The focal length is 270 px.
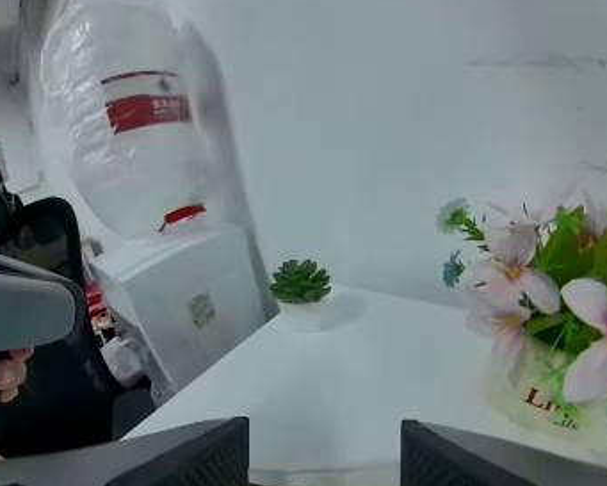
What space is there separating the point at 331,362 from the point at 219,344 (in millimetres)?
376

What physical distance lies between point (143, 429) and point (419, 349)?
0.986 feet

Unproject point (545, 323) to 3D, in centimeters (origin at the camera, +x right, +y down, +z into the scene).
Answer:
(15.0, 4.4, 12.4)

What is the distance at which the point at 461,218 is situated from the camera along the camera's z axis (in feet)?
0.680

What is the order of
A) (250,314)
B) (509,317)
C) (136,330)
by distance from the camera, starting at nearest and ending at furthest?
(509,317) → (136,330) → (250,314)

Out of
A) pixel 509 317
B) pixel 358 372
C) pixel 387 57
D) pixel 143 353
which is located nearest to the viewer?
pixel 509 317

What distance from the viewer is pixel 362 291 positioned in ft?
1.306

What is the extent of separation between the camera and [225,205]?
1.977ft

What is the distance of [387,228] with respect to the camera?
0.402 metres

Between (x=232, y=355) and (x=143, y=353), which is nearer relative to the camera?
(x=232, y=355)

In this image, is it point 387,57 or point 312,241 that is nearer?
point 387,57

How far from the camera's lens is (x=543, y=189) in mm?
253

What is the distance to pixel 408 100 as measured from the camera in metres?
0.327

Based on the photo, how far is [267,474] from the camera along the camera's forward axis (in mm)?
158

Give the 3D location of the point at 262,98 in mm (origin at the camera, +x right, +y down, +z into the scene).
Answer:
(-75, -261, 469)

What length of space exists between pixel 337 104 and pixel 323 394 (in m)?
0.389

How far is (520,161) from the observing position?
0.263 meters

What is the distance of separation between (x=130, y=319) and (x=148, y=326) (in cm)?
4.7

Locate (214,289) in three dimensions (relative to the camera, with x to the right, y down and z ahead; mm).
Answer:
(-186, 93, 542)

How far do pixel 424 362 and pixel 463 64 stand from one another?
0.349m

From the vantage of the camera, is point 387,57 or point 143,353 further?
point 143,353

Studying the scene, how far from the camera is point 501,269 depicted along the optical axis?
0.516 feet

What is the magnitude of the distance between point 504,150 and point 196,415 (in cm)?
44.7
